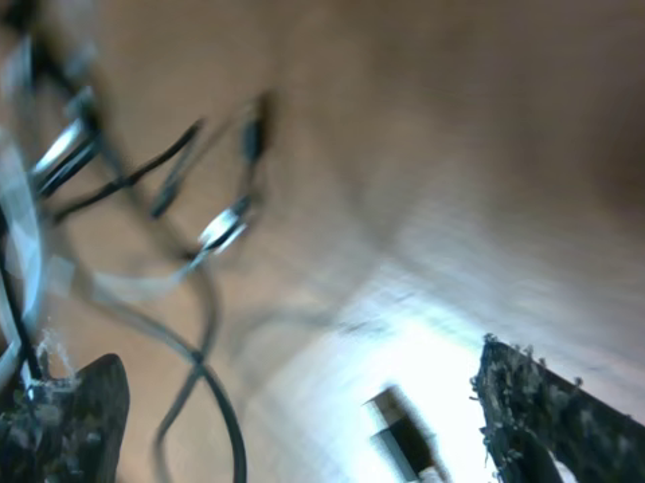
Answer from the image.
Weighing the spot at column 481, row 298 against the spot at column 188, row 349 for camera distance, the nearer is the spot at column 481, row 298.
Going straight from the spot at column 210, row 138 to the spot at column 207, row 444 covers 17.4cm.
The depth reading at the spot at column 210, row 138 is 23.6cm.
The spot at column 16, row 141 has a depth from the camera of 36.0cm.
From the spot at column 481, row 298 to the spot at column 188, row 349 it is 16.8cm.
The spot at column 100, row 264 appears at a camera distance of 29.8cm.
